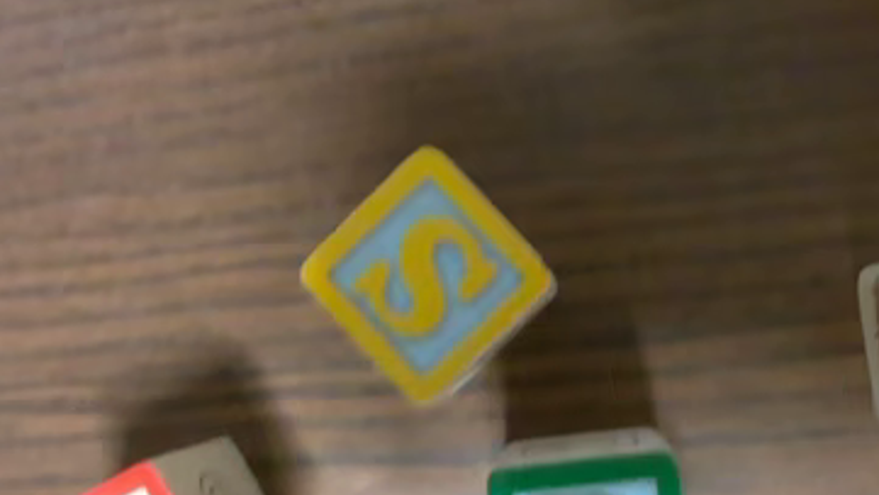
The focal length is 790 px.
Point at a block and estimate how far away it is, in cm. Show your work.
Position in the image: (424, 274)
Edge pixels: (357, 345), (498, 210)
Size in pixels = √((498 − 357)² + (345 − 210)²) = 195 px
Actual size ≈ 3.0 cm
Distance = focal length × actual size ÷ size in pixels = 790 × 3.0 ÷ 195 = 12.2 cm
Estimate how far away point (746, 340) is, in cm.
14.9
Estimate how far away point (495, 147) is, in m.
0.151
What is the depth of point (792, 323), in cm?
14.8
